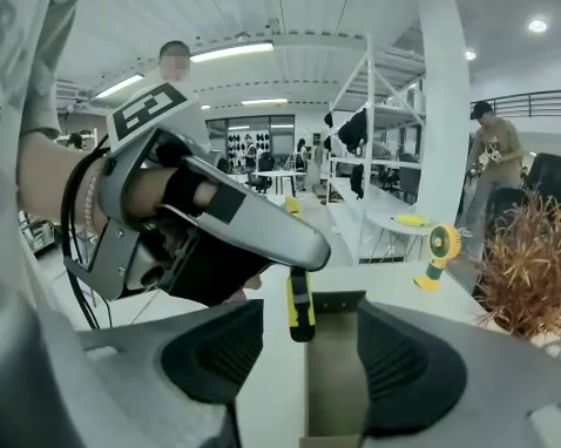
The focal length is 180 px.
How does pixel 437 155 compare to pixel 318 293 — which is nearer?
pixel 318 293

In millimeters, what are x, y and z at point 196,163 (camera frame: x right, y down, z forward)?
(-56, -39, 109)

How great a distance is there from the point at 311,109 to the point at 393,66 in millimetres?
3660

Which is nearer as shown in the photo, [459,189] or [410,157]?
[459,189]

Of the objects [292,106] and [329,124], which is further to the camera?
[292,106]

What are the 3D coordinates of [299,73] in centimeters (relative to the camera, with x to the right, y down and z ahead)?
(31.0, -315.2, 298.7)

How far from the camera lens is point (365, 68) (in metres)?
1.055

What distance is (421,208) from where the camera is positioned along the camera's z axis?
109.1 cm

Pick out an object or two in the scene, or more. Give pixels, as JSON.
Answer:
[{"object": "box", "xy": [337, 395]}]

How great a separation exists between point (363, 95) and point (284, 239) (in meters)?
2.432

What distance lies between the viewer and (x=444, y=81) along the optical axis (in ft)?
2.138

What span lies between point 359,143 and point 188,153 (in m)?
1.592

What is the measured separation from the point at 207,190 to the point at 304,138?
16.368 feet

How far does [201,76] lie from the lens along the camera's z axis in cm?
303.3

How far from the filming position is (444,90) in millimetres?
677

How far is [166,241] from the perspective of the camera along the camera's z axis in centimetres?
13.2

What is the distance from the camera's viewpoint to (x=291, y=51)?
2178mm

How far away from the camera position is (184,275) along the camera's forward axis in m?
0.135
